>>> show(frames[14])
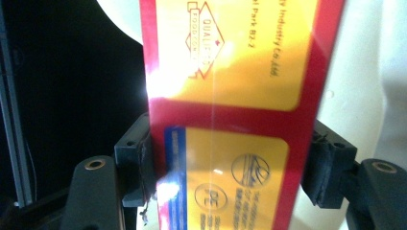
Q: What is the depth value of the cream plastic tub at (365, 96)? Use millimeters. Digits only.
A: 176
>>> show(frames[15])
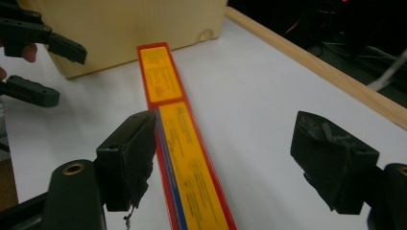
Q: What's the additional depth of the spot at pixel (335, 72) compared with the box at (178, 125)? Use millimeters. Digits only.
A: 221
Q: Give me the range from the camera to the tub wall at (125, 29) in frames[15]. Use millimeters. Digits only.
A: 343
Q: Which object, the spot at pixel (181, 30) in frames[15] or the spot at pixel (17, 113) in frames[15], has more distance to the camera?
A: spot at pixel (181, 30) in frames[15]
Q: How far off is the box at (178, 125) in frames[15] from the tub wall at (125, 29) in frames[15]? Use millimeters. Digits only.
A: 211
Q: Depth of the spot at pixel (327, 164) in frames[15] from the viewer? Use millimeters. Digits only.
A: 76
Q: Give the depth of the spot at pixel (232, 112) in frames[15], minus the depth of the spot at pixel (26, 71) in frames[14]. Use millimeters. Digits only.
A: -326
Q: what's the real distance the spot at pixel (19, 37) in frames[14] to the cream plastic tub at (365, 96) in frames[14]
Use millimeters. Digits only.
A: 860
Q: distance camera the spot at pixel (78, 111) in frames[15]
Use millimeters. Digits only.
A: 309
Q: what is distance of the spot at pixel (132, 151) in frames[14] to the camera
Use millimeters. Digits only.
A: 74
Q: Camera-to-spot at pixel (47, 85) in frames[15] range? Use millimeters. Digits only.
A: 340
